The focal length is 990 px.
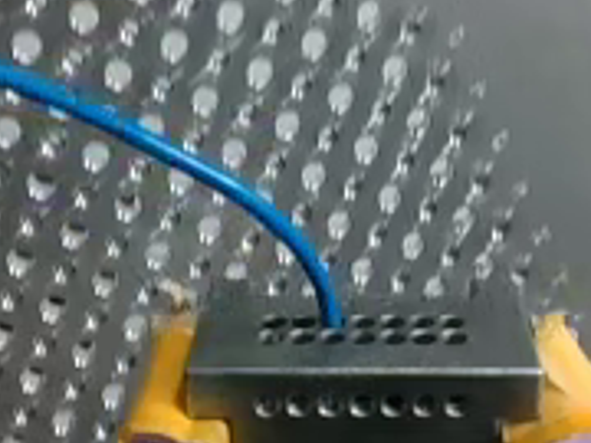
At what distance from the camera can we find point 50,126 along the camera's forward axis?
0.32 m

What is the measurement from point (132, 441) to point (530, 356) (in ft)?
0.15

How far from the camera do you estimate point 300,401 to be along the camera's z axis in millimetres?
115

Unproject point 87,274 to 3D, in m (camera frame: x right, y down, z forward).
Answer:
(-0.071, 0.018, 0.342)

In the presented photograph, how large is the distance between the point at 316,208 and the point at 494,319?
0.731 ft

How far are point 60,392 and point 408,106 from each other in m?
0.16

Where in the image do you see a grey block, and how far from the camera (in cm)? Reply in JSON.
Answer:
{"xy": [362, 356], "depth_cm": 11.4}

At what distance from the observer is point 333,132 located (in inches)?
13.09

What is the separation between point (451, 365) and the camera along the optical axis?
0.11 m

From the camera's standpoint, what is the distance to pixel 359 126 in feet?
1.09

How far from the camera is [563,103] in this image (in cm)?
33.5

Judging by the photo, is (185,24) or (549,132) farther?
(549,132)

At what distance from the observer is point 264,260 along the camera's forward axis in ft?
1.13

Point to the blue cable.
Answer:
(57,103)

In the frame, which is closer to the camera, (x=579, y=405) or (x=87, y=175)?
(x=579, y=405)

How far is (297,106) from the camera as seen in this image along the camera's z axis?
326 millimetres

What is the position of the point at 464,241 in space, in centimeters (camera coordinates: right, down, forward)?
(6.0, 0.7, 35.0)

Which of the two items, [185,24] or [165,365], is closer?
[165,365]

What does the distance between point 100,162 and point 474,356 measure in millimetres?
235
